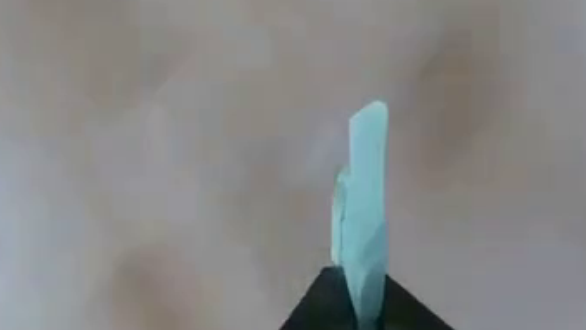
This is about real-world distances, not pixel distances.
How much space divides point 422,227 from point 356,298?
9.7cm

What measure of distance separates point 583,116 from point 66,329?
204mm

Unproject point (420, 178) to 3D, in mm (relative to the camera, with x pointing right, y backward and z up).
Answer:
(42, -182, -5)

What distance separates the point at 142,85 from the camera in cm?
20.6

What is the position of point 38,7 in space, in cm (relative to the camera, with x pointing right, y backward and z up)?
(-9.4, -21.4, 5.8)

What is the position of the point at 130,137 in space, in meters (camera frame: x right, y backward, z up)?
(-0.059, -0.209, 0.010)

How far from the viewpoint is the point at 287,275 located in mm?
197

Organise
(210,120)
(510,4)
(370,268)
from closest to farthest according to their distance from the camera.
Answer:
(370,268) < (510,4) < (210,120)

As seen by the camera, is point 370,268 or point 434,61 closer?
point 370,268

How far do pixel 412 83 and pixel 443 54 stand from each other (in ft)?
0.04

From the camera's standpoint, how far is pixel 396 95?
0.598 ft

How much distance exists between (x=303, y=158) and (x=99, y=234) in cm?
8.6

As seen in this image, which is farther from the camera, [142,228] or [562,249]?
[142,228]

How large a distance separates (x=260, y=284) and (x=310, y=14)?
94 millimetres

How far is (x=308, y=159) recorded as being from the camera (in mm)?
192

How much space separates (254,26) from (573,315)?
141mm

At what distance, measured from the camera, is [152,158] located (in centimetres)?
20.7

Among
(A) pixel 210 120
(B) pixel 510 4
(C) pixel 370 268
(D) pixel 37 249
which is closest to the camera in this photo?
(C) pixel 370 268

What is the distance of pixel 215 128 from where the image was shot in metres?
0.20

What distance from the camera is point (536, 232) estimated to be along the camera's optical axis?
17.4 centimetres

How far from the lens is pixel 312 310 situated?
0.285 feet

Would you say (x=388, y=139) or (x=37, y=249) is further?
(x=37, y=249)

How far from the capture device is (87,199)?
215 millimetres
